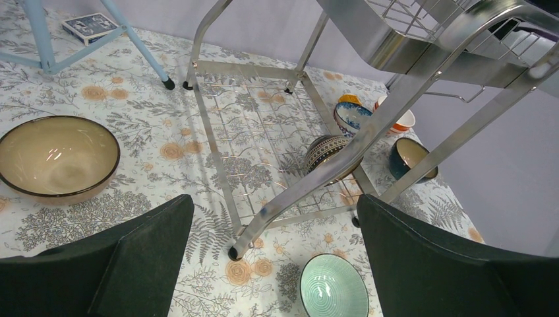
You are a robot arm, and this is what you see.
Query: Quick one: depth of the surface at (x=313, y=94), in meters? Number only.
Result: 0.677
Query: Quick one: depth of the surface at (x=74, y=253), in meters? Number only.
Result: 0.069
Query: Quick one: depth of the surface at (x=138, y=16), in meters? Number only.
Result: 0.652
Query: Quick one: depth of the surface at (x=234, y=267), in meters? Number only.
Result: 0.425
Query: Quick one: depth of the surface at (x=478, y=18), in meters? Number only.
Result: 0.190
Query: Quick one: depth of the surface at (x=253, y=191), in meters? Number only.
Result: 0.521
